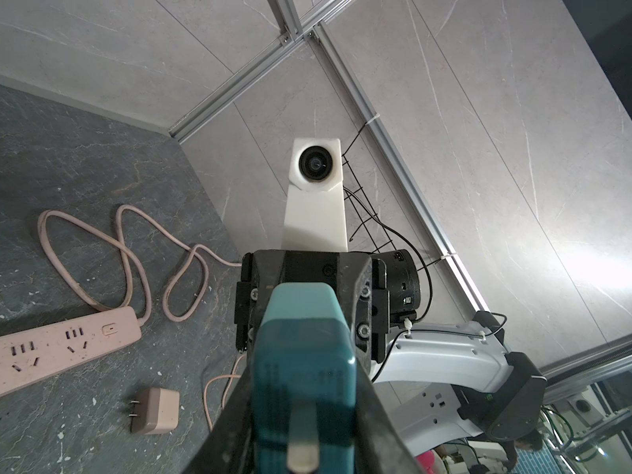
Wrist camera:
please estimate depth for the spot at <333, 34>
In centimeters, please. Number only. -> 66.1
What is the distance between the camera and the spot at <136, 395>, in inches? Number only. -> 12.8
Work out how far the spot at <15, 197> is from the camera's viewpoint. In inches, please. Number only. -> 11.8
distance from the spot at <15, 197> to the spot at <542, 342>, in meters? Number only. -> 1.021
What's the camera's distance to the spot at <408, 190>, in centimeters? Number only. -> 66.7
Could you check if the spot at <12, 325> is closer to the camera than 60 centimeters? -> Yes
